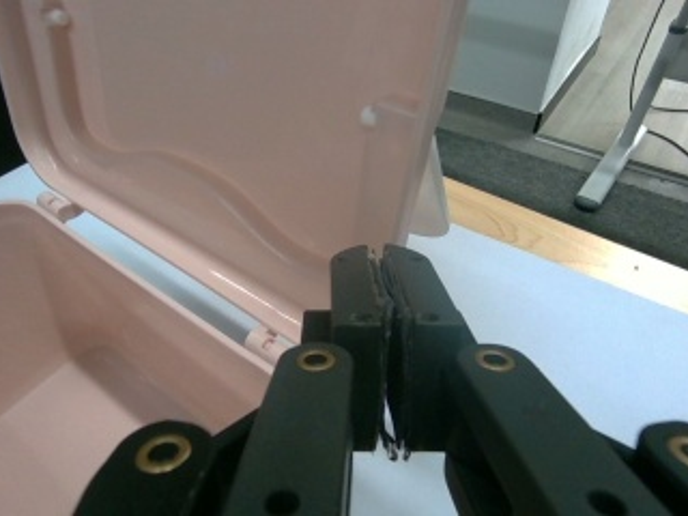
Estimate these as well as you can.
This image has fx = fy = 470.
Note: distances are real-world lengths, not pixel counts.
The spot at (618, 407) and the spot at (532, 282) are 10.2 cm apart.
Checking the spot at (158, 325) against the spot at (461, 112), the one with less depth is the spot at (158, 325).
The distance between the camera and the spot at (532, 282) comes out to 35.1 cm.
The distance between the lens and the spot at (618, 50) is 207.4 cm.
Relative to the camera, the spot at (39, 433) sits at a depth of 27.8 cm.
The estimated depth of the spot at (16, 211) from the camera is 23.6 cm.
